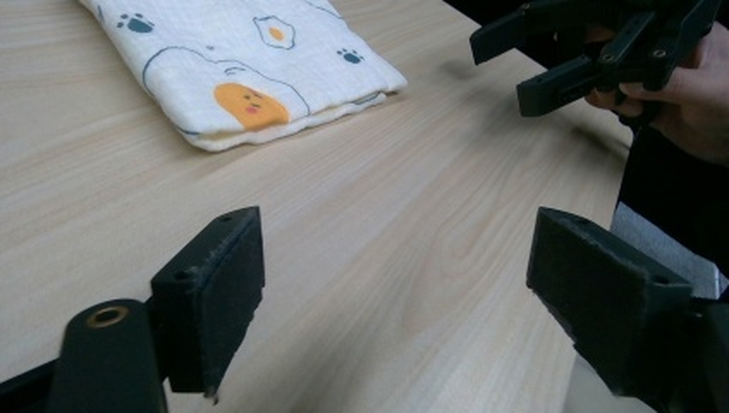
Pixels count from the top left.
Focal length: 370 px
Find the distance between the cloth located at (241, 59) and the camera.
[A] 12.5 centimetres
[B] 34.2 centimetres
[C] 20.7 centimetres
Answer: C
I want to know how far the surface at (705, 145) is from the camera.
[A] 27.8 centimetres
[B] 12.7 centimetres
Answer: A
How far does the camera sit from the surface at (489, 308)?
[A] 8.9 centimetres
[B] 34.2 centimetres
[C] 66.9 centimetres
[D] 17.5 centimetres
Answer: D
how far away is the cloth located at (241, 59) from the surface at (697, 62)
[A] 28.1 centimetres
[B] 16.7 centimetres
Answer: A
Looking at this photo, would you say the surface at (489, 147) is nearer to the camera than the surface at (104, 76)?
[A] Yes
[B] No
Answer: B
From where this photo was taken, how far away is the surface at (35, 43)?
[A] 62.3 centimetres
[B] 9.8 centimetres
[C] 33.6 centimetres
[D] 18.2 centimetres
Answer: D
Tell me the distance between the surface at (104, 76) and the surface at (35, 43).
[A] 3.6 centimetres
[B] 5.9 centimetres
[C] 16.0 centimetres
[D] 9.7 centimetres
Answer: A
